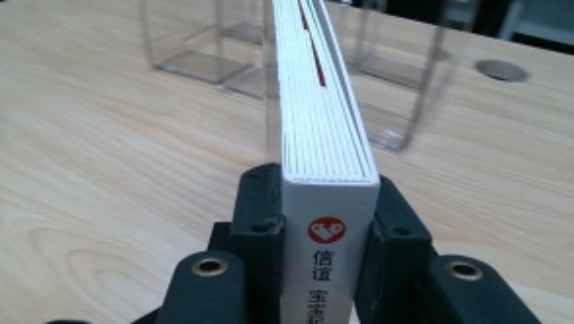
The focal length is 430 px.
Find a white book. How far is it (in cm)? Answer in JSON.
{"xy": [328, 167], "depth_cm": 7.5}
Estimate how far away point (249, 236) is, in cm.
7.3
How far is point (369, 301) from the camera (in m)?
0.079
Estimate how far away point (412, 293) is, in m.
0.075
